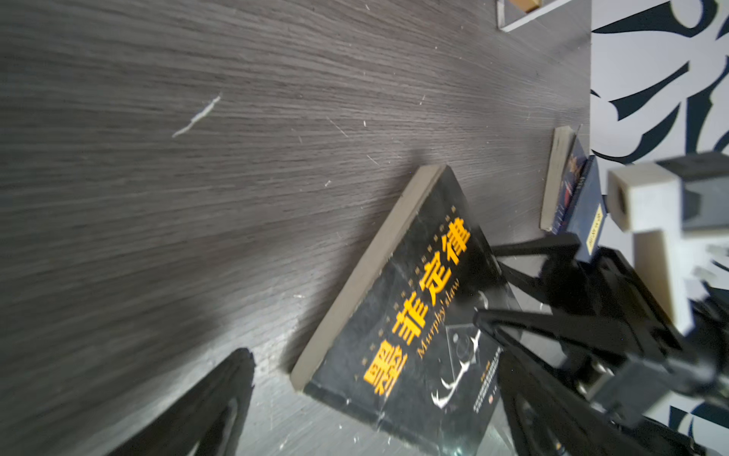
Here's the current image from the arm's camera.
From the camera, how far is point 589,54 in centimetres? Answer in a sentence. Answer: The depth is 49.9 centimeters.
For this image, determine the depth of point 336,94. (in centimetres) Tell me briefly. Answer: About 13.9 centimeters from the camera.
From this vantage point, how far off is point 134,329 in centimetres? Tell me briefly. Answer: Around 9.1 centimeters.
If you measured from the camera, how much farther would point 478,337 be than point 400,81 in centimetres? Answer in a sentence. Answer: Point 478,337 is farther by 4.7 centimeters.
